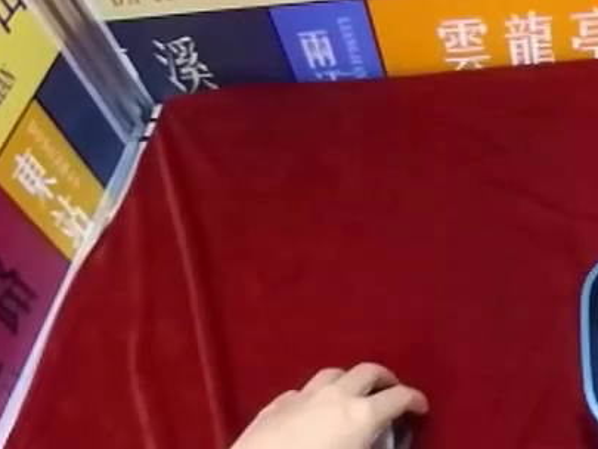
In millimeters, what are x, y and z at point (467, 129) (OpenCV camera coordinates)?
(168, -96, 775)

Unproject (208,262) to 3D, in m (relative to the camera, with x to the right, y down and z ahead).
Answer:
(-0.078, 0.035, 0.759)

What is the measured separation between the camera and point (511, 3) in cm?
78.3

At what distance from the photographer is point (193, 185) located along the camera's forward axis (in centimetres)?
83.7

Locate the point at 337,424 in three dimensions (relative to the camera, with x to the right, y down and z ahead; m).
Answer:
(0.024, 0.127, 0.502)

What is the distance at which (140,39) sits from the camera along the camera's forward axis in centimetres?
92.3

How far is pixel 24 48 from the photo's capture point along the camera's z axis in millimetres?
853

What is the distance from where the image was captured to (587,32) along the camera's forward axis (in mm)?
774

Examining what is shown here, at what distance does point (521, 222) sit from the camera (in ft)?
2.22

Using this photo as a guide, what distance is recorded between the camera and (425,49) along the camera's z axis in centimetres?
84.7

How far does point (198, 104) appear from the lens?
93.3 centimetres

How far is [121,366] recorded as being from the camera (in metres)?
0.72
